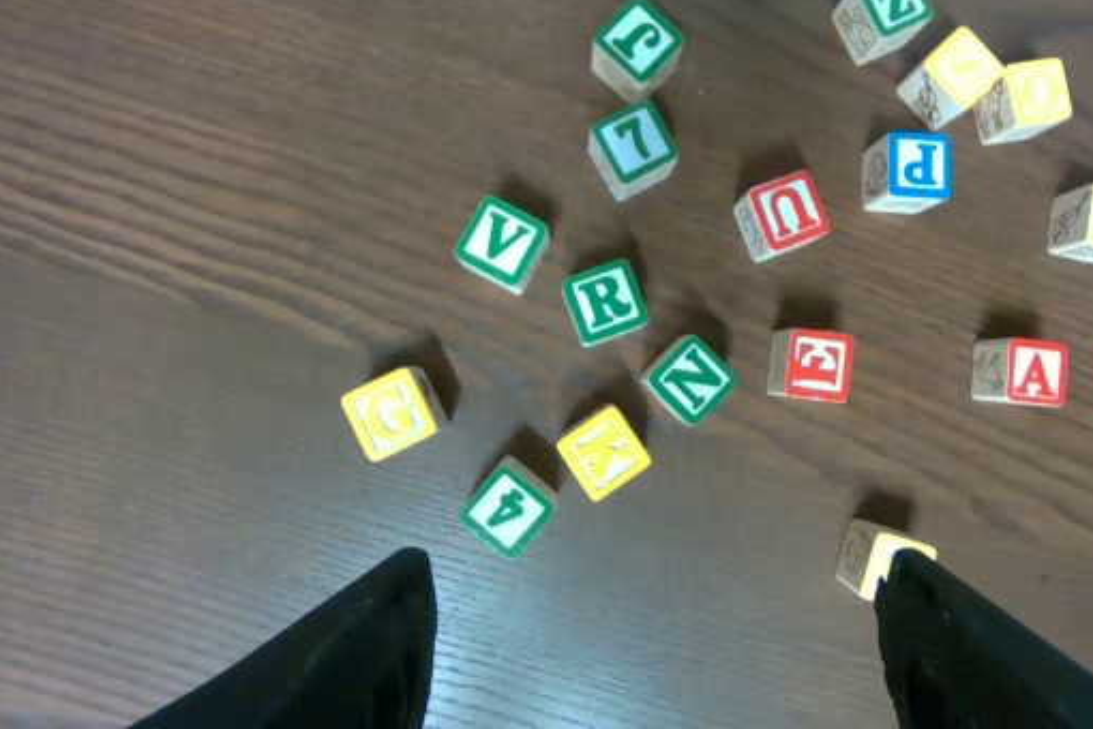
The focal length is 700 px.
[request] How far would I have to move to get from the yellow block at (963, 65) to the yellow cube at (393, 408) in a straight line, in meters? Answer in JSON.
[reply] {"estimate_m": 0.297}
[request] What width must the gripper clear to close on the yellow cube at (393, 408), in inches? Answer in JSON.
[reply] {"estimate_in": 1.4}
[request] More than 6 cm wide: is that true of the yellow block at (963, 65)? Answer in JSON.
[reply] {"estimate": false}
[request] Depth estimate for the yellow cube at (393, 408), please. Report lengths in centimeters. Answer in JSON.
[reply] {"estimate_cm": 28.5}
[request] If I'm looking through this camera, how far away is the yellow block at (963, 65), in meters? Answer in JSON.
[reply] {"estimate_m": 0.321}
